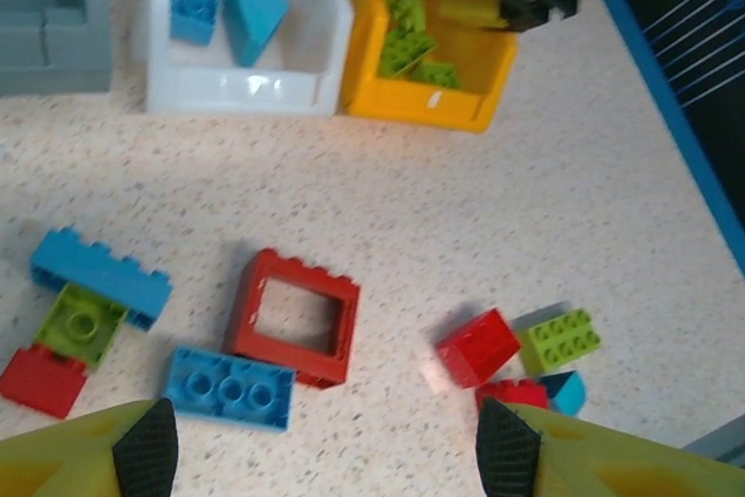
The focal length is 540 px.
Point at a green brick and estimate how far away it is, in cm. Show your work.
Location: (84, 320)
Edge pixels: (66, 356), (97, 294)
Apparent size = sqrt((97 - 66)**2 + (356 - 294)**2) = 69 px
Real size ~ 3.1 cm
Distance = focal length * real size / apparent size = 540 * 3.1 / 69 = 24.3 cm
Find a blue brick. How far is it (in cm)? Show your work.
Location: (63, 261)
Edge pixels: (39, 248), (163, 308)
Apparent size = sqrt((163 - 39)**2 + (308 - 248)**2) = 138 px
Real size ~ 6.2 cm
Distance = focal length * real size / apparent size = 540 * 6.2 / 138 = 24.3 cm
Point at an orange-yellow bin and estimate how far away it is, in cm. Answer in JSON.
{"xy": [480, 52], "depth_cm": 40.9}
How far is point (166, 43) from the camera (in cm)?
28.4
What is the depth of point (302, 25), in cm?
35.9
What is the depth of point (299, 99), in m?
0.337
